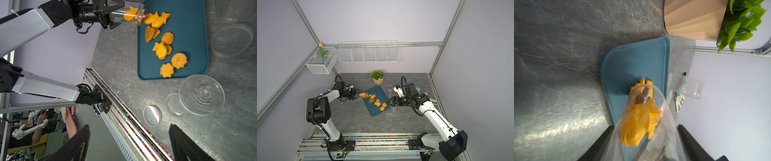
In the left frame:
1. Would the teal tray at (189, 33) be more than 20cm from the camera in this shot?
yes
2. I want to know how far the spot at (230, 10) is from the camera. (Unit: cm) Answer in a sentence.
I'd say 21.0cm.
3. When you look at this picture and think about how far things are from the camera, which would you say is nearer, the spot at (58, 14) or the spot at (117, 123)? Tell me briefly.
The spot at (58, 14), it seems.
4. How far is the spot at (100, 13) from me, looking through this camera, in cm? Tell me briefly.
About 28.9cm from the camera.
